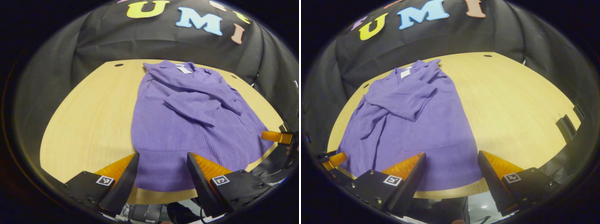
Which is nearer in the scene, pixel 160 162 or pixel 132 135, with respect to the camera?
pixel 160 162

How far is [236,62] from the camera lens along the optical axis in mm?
572

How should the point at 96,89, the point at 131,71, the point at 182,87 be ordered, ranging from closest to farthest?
the point at 182,87 → the point at 96,89 → the point at 131,71

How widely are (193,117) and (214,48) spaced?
2.743 feet

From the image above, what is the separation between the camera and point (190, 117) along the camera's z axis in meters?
0.213

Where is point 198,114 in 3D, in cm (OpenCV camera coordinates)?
(11.6, 0.5, 21.7)

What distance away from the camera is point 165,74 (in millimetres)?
344

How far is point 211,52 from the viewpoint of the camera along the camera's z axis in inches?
22.65

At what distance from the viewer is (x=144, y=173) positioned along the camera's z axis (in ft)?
0.421

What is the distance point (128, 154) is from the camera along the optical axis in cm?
16.1

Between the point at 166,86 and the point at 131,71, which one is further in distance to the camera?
the point at 131,71

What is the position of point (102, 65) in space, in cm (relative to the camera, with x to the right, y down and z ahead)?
(-36.3, -38.3, 59.9)

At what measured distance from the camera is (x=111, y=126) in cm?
20.8

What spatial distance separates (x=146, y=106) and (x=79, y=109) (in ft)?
0.684

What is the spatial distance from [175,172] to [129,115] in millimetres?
169

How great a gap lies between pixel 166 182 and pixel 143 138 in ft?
0.333

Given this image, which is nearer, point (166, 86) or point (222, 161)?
point (222, 161)

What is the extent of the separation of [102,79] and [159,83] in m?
0.269

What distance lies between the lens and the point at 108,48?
64.1cm

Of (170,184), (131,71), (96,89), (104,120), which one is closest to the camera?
(170,184)

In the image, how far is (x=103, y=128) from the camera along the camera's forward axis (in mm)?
202

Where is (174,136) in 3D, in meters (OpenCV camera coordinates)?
(0.048, 0.055, 0.186)

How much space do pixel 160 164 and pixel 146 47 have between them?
2.754ft
